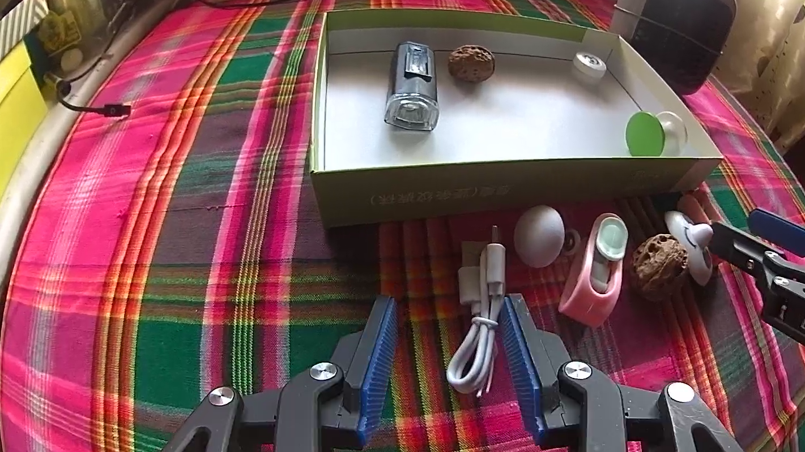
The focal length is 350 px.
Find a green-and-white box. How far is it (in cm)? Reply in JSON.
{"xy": [506, 193], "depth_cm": 15.0}
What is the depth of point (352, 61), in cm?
21.4
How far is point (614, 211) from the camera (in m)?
0.177
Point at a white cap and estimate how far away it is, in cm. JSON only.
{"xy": [589, 65], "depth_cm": 23.1}
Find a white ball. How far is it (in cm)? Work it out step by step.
Pixel: (538, 235)
Opposite edges: (539, 205), (539, 267)
Apparent size = 267 - 205 = 62 px
True size ≈ 2.5 cm
Distance = focal length · true size / apparent size = 350 · 2.5 / 62 = 14.1 cm
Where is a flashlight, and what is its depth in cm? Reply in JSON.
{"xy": [412, 91], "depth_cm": 17.0}
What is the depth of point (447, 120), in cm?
19.4
